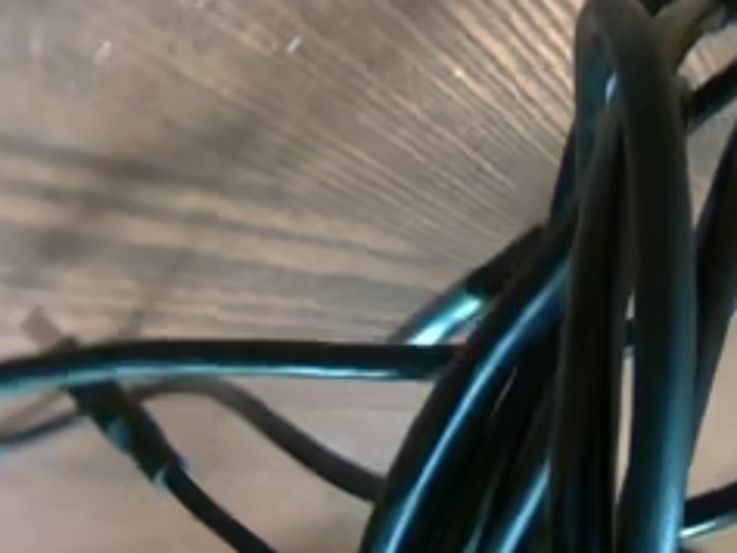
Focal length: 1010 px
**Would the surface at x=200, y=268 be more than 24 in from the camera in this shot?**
No

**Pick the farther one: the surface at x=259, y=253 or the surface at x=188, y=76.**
The surface at x=259, y=253

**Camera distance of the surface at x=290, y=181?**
9.2 in

